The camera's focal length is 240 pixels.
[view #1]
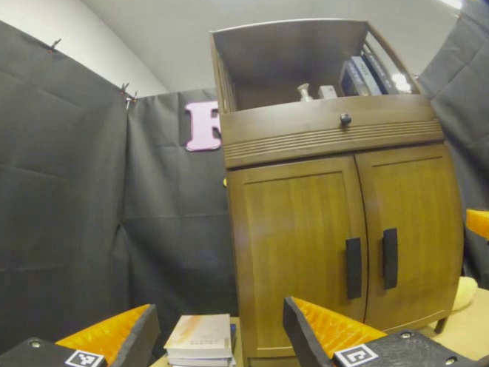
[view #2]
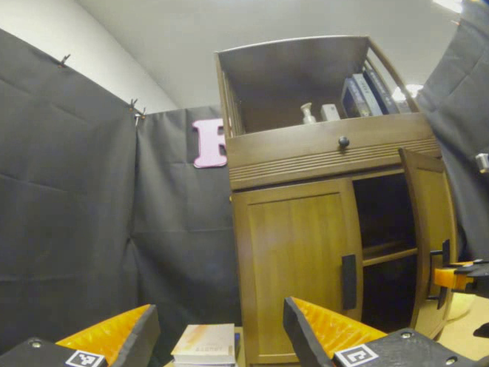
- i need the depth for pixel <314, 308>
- Approximately 10.9 cm
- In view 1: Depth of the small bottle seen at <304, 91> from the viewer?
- Approximately 66.0 cm
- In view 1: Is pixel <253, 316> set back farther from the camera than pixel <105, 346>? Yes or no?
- Yes
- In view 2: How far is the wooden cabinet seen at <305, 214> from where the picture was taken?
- Approximately 38.9 cm
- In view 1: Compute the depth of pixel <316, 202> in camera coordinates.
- Approximately 39.1 cm
